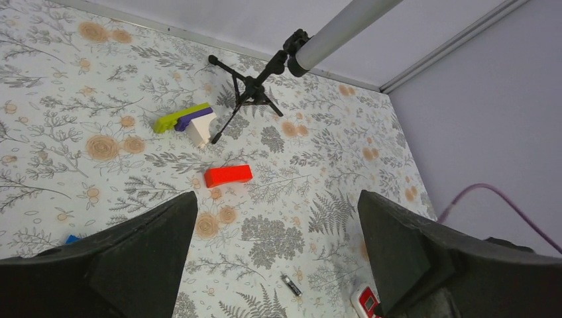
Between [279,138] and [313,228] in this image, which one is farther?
[279,138]

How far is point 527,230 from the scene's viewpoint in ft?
2.34

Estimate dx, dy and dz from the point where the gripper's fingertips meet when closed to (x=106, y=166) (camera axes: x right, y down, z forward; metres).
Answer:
(-0.238, -0.012, 0.237)

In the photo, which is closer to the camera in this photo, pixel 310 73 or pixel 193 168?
pixel 193 168

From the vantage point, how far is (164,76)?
0.50 m

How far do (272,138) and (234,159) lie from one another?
11.1cm

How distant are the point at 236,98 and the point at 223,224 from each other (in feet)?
0.80

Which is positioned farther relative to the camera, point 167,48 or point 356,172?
point 356,172

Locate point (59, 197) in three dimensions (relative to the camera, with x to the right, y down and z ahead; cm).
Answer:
(-27.1, 4.3, 34.2)

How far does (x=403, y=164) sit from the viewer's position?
34.10 inches

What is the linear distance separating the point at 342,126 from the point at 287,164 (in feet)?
0.80

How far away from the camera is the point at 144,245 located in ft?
0.30

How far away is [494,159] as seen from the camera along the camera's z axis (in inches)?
30.26

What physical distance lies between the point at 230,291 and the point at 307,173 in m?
0.28

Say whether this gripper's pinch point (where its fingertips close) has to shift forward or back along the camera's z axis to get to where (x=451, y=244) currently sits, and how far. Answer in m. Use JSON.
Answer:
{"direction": "back", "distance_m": 0.071}

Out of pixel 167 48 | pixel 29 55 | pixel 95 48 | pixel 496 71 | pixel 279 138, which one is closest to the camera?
pixel 29 55

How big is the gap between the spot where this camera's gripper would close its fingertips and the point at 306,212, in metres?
0.42

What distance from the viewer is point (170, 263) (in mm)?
117

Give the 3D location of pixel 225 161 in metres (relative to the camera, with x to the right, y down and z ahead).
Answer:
(-0.099, -0.001, 0.501)

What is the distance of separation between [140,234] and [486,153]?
0.93 meters

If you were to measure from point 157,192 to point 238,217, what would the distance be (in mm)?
134

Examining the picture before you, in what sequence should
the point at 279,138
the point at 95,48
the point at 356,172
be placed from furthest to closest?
the point at 356,172 → the point at 279,138 → the point at 95,48

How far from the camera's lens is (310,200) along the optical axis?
583 millimetres

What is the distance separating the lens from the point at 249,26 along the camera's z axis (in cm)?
61.0

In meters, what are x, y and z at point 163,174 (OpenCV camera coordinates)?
(-0.179, 0.019, 0.427)

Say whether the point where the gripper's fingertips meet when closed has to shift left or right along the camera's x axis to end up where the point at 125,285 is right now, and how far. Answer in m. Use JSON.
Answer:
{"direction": "left", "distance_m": 0.043}

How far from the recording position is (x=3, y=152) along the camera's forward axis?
1.079ft
